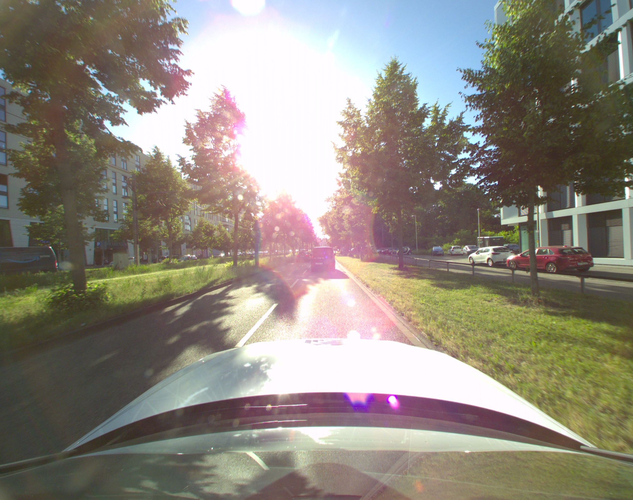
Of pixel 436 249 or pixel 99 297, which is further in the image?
pixel 436 249

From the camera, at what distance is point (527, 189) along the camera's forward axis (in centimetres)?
517

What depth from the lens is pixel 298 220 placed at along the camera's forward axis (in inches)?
1305

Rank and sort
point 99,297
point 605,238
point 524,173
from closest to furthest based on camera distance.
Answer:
point 524,173 → point 99,297 → point 605,238

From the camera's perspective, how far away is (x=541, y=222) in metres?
18.8

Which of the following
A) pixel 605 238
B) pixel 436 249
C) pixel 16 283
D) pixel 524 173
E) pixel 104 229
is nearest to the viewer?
pixel 524 173

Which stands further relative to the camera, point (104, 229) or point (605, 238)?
point (104, 229)

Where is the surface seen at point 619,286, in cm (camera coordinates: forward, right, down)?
(887, 1118, 142)

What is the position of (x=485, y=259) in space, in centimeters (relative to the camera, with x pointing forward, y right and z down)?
(1880, 1303, 83)

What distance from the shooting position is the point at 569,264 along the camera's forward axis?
12.4m

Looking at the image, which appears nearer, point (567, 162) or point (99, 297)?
point (567, 162)

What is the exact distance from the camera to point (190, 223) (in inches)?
2941

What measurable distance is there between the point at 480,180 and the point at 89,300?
10401mm

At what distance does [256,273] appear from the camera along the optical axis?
51.1 feet

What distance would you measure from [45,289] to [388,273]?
16966 mm

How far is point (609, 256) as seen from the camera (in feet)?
48.4

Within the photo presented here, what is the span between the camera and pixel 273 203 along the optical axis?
32.7 meters

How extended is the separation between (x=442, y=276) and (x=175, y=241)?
152ft

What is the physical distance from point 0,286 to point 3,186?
3482 centimetres

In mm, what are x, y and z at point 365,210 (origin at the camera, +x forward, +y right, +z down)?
(23623, 4466, -3773)

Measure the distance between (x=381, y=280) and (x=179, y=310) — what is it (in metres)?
8.04

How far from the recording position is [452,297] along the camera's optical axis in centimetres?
681

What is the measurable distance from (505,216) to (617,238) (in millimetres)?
8598
